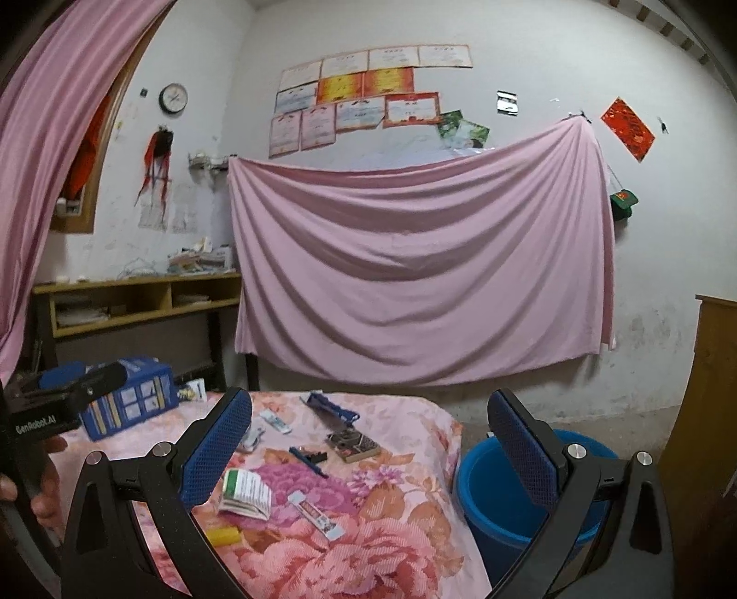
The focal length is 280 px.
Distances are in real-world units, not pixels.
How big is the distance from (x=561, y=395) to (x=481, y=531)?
1.167 metres

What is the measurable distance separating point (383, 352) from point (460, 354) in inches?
12.63

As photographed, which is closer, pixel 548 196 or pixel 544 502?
pixel 544 502

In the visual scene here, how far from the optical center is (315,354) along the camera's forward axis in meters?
1.236

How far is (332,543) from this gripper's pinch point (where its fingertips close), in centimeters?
15.9

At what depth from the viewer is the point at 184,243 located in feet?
4.244

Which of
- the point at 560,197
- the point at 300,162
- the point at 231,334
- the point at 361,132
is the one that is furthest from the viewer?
the point at 231,334

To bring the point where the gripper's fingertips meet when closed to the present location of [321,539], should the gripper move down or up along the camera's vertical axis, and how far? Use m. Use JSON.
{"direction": "down", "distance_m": 0.152}

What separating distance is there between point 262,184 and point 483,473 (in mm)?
1451

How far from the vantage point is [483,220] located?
41.27 inches

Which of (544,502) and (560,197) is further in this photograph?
(560,197)

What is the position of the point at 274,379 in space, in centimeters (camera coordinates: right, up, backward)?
(-49.3, -39.2, -145.6)

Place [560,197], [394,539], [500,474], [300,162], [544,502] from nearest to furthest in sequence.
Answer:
[544,502]
[394,539]
[500,474]
[560,197]
[300,162]

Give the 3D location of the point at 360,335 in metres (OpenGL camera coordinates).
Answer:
(-0.019, -0.117, -1.194)

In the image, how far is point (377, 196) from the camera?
45.10 inches

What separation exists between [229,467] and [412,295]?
100.0 cm

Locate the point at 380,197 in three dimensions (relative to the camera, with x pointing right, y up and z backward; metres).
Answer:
(0.063, 0.467, -1.144)

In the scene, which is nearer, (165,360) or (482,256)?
(482,256)

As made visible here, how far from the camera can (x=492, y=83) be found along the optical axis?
0.974 metres

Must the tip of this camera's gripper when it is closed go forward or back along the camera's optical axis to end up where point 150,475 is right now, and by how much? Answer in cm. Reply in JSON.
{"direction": "back", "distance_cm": 8.0}

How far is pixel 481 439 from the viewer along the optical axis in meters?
1.065

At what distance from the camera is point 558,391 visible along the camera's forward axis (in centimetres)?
106.4

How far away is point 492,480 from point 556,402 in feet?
3.283

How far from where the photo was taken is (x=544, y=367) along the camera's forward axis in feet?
3.536

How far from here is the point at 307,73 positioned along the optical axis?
1.218 metres

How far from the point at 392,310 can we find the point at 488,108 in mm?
1075

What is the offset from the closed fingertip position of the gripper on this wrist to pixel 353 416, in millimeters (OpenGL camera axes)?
(-18, -116, -245)
